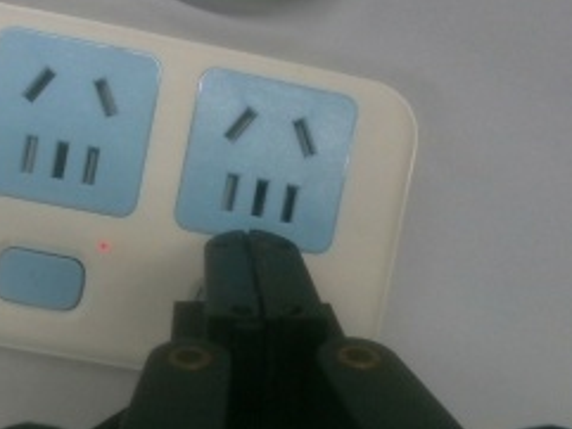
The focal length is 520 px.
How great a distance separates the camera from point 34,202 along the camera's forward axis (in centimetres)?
9.8

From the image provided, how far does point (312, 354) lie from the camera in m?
0.076

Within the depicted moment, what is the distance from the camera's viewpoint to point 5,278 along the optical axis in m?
0.096

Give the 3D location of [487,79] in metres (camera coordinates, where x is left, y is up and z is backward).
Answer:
(-0.053, 0.036, -0.152)

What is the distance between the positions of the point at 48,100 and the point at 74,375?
0.235ft

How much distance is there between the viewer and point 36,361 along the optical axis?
12.4 cm

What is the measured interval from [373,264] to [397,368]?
45 millimetres

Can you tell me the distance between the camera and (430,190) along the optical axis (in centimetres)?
14.9

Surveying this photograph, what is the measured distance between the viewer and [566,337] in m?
0.158

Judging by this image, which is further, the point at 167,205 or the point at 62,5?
the point at 62,5

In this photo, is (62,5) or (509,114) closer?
(62,5)

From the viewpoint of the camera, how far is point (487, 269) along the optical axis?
0.501ft

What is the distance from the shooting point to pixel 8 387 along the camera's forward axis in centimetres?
12.2

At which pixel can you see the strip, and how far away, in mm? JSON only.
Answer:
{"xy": [55, 250], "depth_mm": 99}

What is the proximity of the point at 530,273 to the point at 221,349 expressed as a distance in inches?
4.48

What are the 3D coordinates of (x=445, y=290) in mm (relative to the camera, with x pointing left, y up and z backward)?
(-43, -21, -150)

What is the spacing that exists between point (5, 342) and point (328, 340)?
67mm

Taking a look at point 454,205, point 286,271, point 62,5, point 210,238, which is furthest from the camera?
point 454,205
